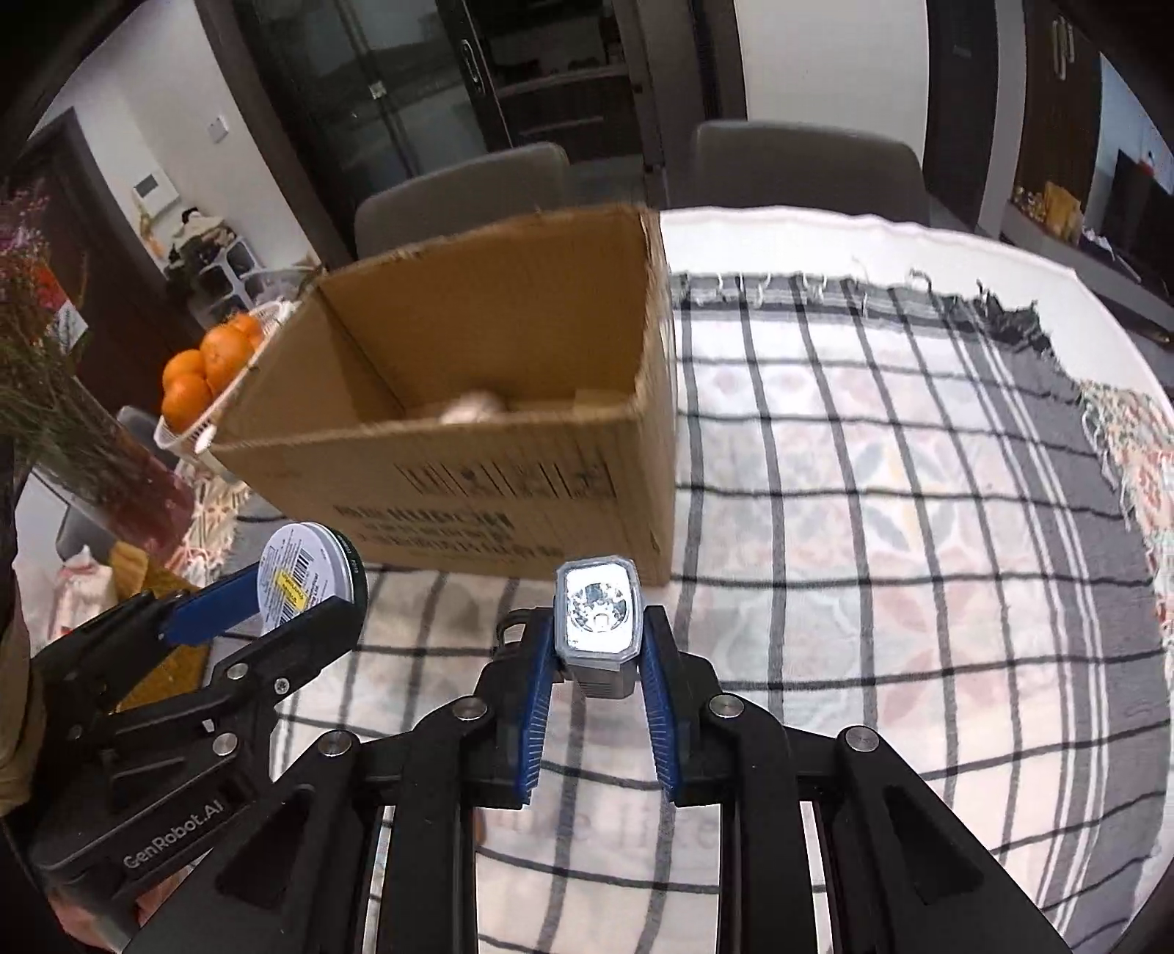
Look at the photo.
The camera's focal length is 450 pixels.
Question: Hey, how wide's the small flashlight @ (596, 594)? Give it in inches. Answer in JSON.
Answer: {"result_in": 0.8}

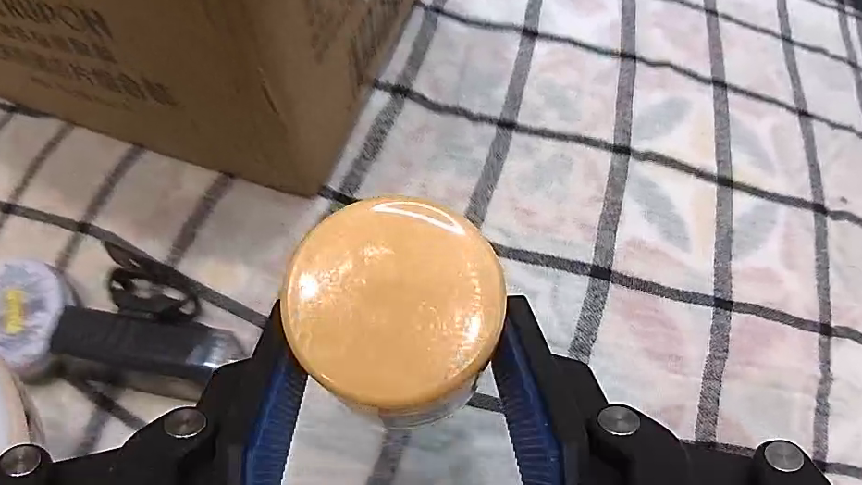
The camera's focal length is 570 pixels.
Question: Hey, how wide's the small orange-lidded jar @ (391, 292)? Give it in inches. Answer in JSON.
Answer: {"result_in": 1.5}

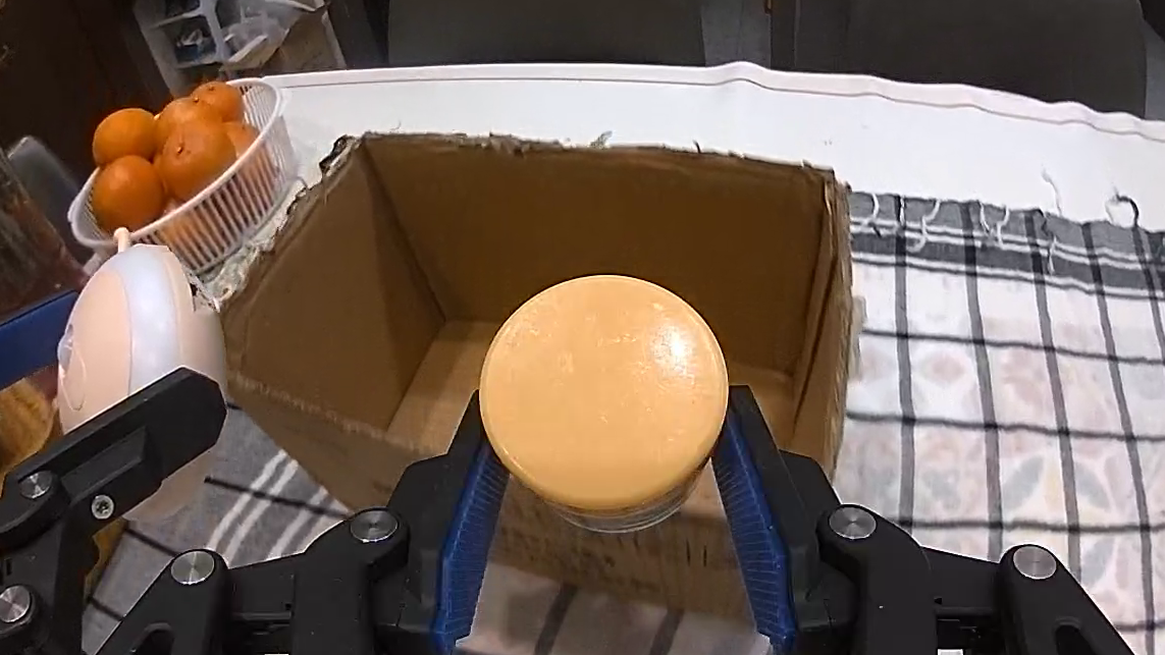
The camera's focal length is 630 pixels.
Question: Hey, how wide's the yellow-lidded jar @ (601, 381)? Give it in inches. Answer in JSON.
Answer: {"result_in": 1.5}

